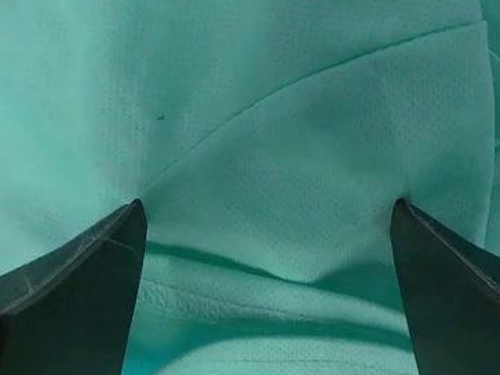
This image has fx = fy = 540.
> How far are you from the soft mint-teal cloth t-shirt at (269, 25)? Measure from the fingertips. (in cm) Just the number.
5.2
